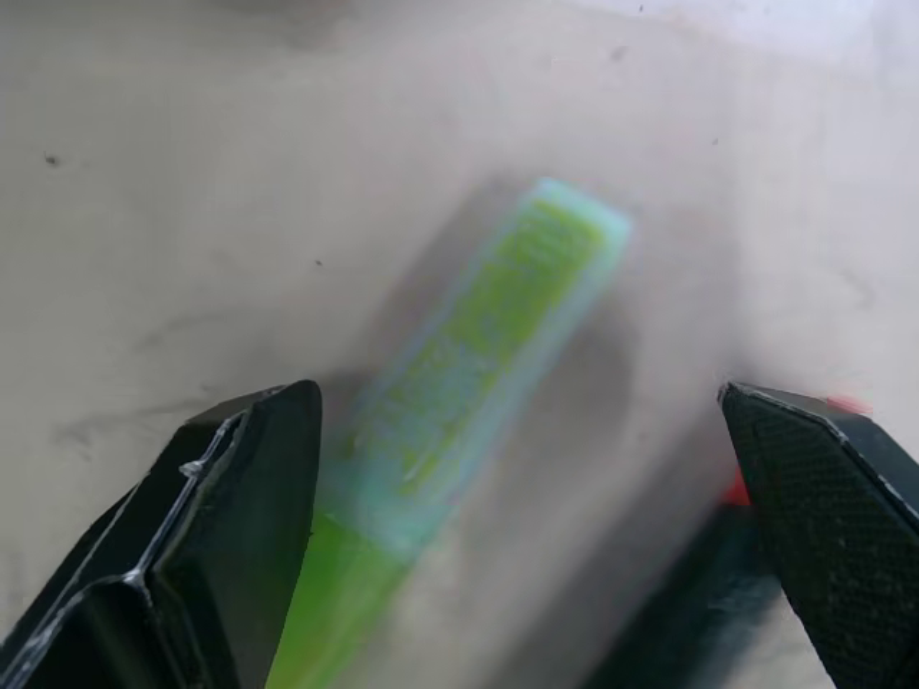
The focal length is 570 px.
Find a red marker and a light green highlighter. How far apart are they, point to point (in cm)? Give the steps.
Red marker: at (704, 587), depth ≈ 9.8 cm
Light green highlighter: at (481, 353), depth ≈ 10.3 cm
Gap across the image ≈ 5.6 cm
Depth gap = 10.3 − 9.8 = 0.5 cm
Distance = √(gap across the image² + depth gap²) = √(5.6² + 0.5²) = 5.6 cm
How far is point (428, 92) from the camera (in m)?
0.124
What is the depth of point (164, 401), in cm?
9.8
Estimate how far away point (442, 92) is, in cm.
12.4
